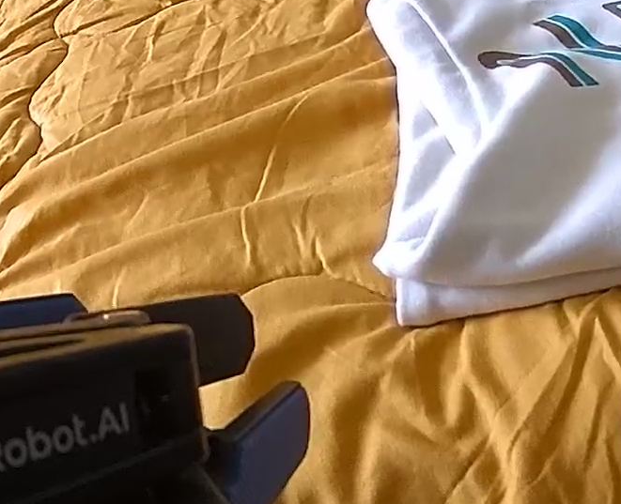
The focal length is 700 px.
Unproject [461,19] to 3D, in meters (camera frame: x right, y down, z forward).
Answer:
(0.076, -0.122, 0.347)

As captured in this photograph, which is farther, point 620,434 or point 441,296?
point 441,296

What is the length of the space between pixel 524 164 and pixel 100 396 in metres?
0.193

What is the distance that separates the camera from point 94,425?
85 millimetres

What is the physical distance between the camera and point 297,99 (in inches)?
14.35

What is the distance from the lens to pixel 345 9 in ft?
1.479

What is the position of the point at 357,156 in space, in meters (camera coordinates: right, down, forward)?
(0.022, -0.046, 0.340)

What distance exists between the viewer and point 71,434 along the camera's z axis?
3.23 inches

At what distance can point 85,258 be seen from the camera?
12.48 inches

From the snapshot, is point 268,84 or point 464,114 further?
point 268,84

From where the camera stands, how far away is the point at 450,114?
0.291 m

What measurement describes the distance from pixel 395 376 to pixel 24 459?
0.172 metres

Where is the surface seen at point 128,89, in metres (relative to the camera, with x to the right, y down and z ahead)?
(-0.120, -0.101, 0.435)

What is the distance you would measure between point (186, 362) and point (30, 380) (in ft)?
0.087

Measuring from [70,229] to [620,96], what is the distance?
269mm

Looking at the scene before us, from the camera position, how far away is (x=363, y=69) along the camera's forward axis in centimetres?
38.2

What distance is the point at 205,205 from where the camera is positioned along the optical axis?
332 millimetres

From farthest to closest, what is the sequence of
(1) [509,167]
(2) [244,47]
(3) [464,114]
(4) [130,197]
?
(2) [244,47] → (4) [130,197] → (3) [464,114] → (1) [509,167]

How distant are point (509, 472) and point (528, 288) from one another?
0.213ft

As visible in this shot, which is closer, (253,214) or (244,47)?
(253,214)

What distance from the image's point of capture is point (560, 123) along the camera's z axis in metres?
0.258

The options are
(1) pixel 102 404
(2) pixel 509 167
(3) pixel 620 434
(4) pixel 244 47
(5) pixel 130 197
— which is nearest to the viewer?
(1) pixel 102 404

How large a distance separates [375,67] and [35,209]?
0.201 meters
